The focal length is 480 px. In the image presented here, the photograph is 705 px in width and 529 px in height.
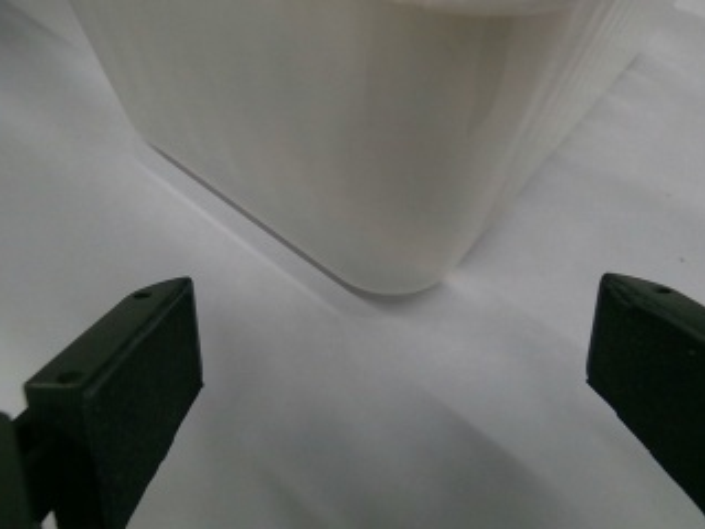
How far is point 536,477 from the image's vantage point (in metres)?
0.115

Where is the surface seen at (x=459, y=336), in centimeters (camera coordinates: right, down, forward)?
(3.0, 2.0, 13.5)

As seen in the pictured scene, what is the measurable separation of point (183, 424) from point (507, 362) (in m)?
0.086

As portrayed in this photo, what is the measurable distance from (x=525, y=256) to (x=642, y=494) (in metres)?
0.071

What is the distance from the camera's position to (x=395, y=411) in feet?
0.398

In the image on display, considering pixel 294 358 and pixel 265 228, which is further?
pixel 265 228

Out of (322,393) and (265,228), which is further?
(265,228)

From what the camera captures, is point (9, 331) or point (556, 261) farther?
point (556, 261)

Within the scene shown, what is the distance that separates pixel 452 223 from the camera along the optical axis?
0.109 m

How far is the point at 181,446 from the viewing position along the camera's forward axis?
0.112 m

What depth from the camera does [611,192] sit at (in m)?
0.173

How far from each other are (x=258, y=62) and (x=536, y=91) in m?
0.051

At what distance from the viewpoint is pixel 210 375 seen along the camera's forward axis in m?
0.123

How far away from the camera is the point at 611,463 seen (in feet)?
0.386

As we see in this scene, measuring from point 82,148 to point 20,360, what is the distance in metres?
0.080

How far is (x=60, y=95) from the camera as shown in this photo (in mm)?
182

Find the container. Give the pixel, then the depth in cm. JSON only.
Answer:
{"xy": [362, 122], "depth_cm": 8.4}

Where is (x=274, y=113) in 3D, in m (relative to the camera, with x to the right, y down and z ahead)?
(-0.016, -0.031, 0.099)
